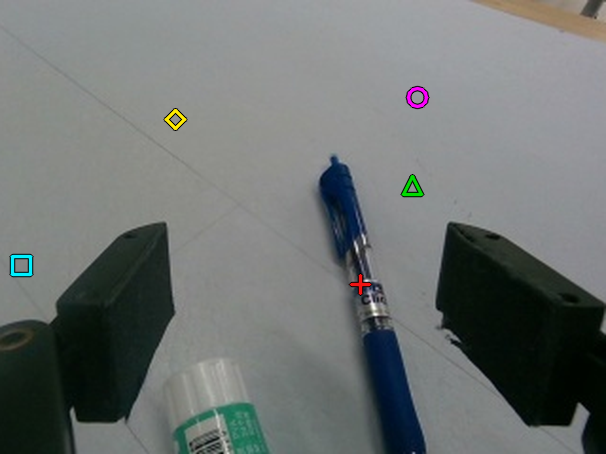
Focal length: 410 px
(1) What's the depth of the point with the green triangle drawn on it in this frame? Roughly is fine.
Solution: 210 mm
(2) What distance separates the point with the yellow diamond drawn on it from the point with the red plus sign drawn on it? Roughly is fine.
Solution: 143 mm
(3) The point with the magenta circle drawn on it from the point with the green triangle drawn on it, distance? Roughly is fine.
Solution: 80 mm
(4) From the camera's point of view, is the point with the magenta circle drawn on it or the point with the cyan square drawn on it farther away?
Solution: the point with the magenta circle drawn on it
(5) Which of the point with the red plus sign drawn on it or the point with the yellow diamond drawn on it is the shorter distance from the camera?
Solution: the point with the red plus sign drawn on it
